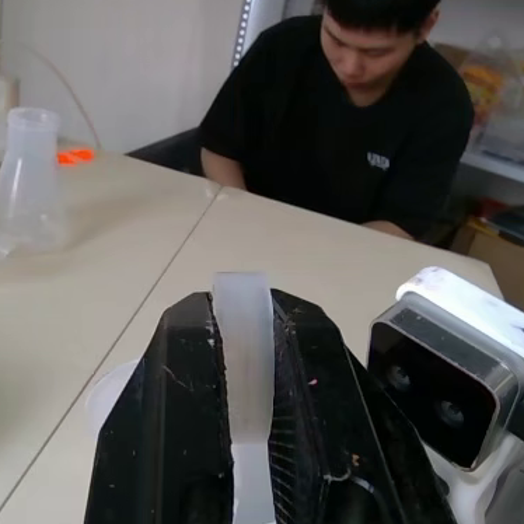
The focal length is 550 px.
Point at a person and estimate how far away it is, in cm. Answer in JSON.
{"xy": [364, 108], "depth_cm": 97.0}
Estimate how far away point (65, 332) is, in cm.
45.3
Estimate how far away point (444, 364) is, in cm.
14.7
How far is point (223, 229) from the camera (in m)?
0.699
